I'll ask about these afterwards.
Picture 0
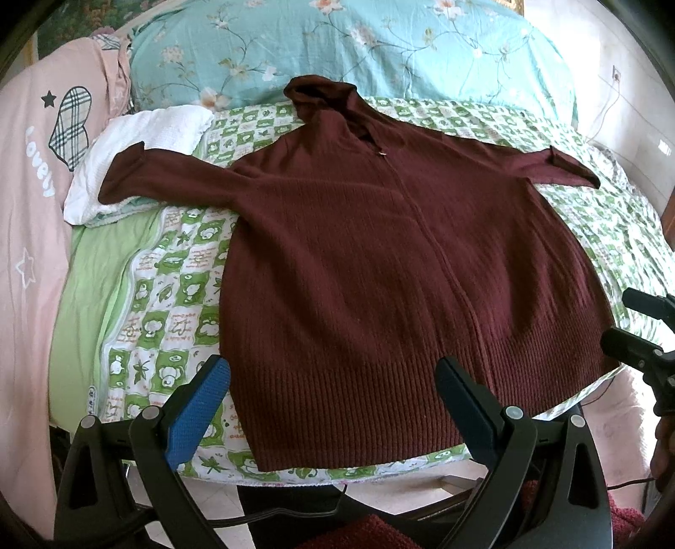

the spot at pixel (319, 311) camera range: 23.0 cm
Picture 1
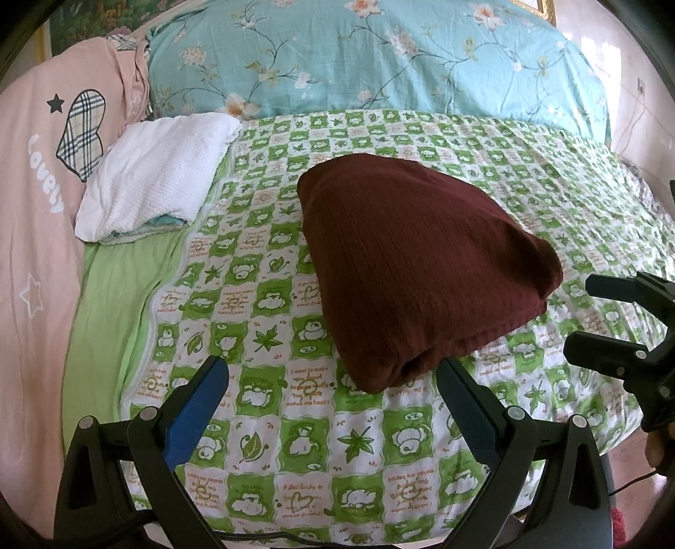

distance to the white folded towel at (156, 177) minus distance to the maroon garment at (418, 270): 17.9 cm
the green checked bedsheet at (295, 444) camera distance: 16.8 cm
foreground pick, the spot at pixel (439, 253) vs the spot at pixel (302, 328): The spot at pixel (439, 253)
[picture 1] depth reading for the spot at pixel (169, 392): 19.4 cm
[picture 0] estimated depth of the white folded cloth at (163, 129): 40.3 cm
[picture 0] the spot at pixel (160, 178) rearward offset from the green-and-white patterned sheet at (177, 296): 9.3 cm
